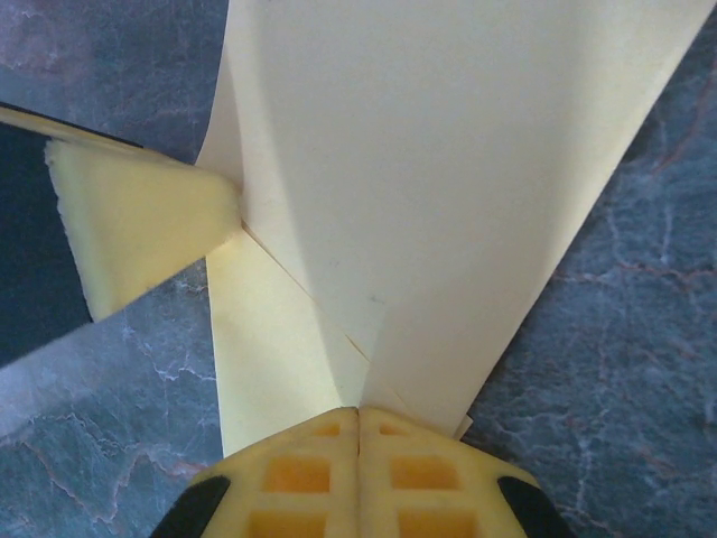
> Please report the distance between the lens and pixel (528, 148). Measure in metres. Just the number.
0.072
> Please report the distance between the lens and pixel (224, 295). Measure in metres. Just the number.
0.119
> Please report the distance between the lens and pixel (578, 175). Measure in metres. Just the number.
0.068
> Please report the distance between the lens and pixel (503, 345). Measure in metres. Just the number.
0.077
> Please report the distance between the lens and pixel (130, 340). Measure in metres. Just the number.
0.152
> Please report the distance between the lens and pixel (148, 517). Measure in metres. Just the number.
0.151
